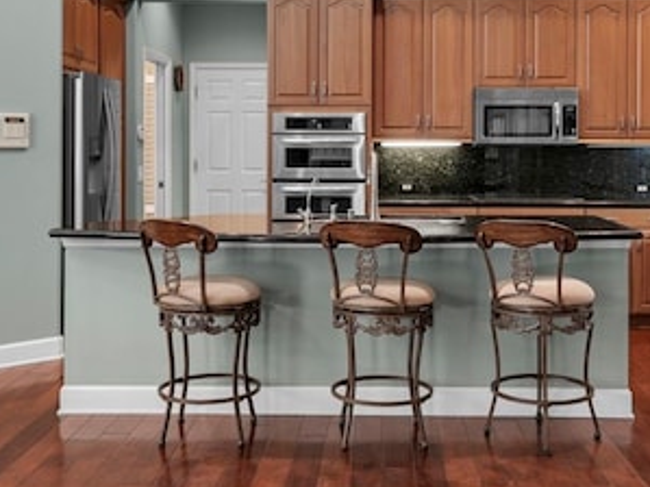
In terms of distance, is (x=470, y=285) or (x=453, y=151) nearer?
(x=470, y=285)

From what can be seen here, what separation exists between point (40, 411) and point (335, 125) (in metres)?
3.04

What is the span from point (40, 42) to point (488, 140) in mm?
3351

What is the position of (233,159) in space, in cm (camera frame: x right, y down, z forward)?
(-88, -82, 810)

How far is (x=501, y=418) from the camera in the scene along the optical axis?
416 centimetres

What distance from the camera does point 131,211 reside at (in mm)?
6747

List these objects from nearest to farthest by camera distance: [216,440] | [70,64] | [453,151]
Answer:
[216,440] → [70,64] → [453,151]

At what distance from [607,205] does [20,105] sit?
4.17 metres

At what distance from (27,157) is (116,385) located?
1.66 metres

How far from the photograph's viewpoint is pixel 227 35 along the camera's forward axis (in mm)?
8027

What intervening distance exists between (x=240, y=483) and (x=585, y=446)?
1542 mm

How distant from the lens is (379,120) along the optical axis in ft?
21.5

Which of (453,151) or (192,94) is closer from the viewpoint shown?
(453,151)

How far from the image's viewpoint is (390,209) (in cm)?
631

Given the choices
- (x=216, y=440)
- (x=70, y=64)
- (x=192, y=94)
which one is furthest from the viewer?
(x=192, y=94)

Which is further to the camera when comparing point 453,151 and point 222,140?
point 222,140

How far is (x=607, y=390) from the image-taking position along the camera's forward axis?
4.14 m

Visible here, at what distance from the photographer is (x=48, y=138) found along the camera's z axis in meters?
5.20

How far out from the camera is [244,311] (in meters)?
3.83

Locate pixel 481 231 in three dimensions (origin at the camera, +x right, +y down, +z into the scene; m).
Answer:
(0.69, -0.06, 3.64)

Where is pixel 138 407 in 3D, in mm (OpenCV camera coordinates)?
(-933, 812, 4338)

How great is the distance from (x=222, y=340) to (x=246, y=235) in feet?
2.12

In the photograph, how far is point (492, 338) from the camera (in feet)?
13.6
